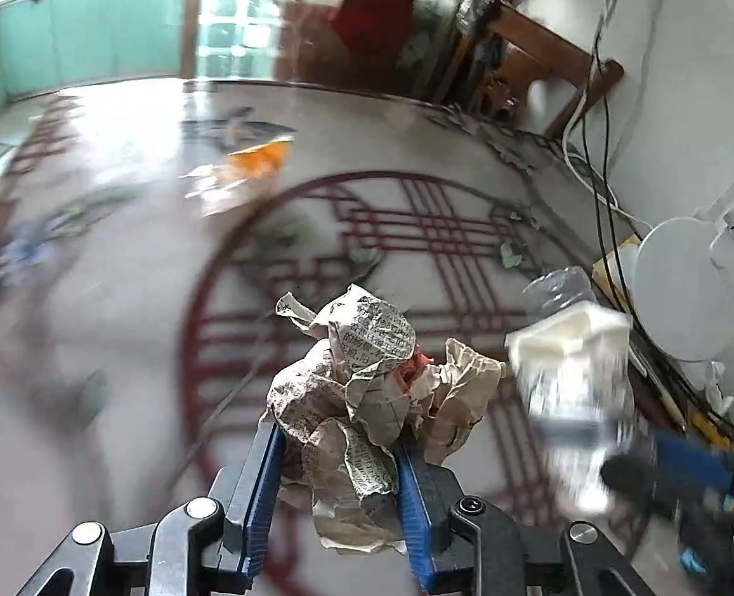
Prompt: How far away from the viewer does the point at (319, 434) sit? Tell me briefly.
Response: About 10.3 cm.

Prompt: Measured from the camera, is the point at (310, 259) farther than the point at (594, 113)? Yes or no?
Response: No.

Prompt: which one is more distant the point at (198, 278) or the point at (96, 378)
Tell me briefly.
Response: Looks like the point at (198, 278).

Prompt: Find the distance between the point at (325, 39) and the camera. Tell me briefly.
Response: The camera is 83.3 cm from the point at (325, 39).

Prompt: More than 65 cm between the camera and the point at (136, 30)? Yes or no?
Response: Yes.

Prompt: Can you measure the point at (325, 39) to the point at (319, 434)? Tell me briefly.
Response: About 101.6 cm apart.

